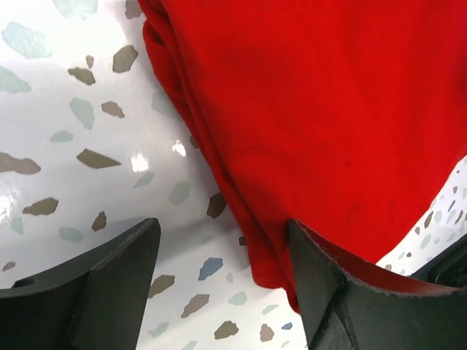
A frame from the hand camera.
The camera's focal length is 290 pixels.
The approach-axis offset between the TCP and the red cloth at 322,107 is 4.6 centimetres.
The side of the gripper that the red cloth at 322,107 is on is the right.
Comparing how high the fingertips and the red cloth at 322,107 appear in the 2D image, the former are lower.
